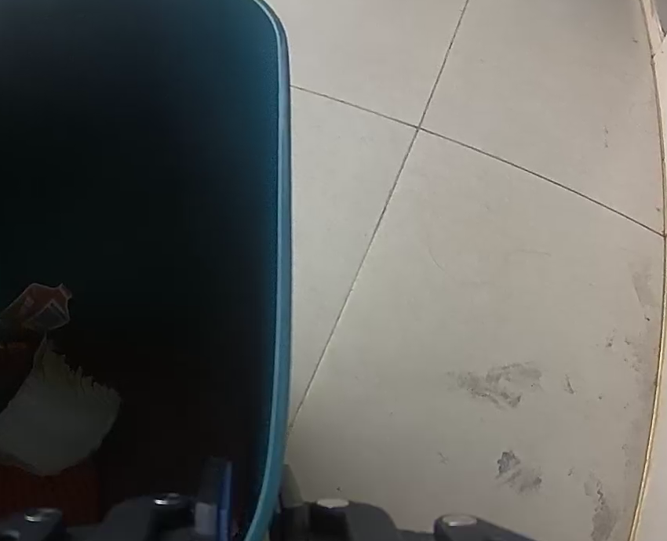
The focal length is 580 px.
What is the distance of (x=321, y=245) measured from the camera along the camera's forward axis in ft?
1.57

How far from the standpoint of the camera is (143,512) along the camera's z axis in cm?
9.4

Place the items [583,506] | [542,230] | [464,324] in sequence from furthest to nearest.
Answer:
[542,230] → [464,324] → [583,506]

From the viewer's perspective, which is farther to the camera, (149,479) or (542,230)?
(542,230)

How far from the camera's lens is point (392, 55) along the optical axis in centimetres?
63.9

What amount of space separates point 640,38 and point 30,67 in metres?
0.90

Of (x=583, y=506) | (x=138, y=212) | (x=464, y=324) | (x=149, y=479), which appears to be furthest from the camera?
(x=464, y=324)

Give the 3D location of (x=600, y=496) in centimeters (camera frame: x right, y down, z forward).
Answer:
(21.1, 16.5, 39.1)

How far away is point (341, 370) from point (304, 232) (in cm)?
12.5

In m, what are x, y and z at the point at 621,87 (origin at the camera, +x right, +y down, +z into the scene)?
(0.388, -0.251, 0.685)

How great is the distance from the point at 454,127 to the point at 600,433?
0.33 metres

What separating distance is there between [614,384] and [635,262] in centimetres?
14.1

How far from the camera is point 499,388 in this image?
0.43 metres

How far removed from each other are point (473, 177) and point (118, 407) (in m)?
0.38

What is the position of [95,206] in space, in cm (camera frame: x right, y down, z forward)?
(-11.1, -3.2, 25.7)

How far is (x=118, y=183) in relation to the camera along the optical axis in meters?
0.24

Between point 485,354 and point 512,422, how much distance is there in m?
0.06

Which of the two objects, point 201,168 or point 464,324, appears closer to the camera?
point 201,168

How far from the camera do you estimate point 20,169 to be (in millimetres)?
236

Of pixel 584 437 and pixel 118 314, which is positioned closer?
pixel 118 314

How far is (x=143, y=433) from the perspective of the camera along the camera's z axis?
0.33m

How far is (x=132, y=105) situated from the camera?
0.21 m

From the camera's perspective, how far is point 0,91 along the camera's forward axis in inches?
7.91
